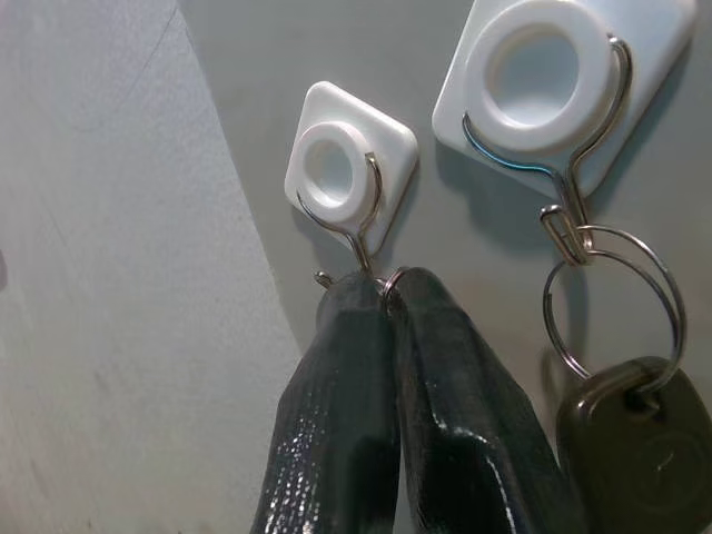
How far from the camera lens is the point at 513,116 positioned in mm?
90

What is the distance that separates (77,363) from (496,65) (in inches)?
15.46

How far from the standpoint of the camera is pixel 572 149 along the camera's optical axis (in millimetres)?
84

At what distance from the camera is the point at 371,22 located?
11.1 centimetres

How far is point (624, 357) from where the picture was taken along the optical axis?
8.6 cm

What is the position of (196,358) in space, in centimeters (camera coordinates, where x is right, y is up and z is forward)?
(-8.0, -4.8, 22.6)

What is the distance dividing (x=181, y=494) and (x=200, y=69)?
0.822ft

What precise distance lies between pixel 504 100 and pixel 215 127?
0.379ft

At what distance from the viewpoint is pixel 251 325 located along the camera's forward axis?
7.34 inches

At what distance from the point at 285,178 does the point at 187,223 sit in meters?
0.081

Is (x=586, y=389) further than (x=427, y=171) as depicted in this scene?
No

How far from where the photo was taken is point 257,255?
171 mm

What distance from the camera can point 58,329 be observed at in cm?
37.7

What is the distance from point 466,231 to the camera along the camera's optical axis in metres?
0.107

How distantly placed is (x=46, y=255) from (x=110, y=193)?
15.2cm

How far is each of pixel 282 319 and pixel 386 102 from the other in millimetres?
91

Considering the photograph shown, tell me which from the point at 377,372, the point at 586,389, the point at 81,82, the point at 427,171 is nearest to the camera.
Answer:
the point at 377,372

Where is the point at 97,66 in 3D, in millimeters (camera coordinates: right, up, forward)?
(-126, 96, 221)

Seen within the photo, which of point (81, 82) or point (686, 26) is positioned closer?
point (686, 26)

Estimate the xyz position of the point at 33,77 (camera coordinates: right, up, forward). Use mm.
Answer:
(-197, 114, 277)

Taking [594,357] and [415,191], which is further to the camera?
[415,191]

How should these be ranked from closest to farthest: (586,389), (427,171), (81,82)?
(586,389) < (427,171) < (81,82)

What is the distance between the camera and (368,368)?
0.066m
